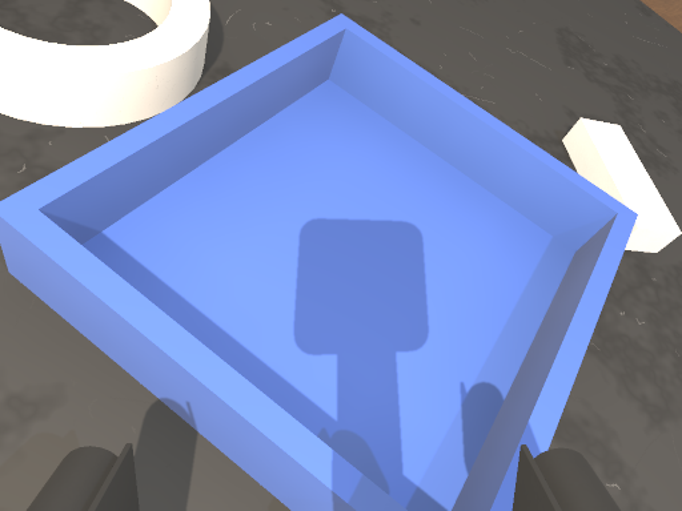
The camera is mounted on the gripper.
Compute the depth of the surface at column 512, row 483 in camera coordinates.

5.6 in.

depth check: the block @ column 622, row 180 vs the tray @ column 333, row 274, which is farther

The block.

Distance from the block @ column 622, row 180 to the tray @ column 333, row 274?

6.2 in.

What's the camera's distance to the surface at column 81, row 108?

7.8 in.

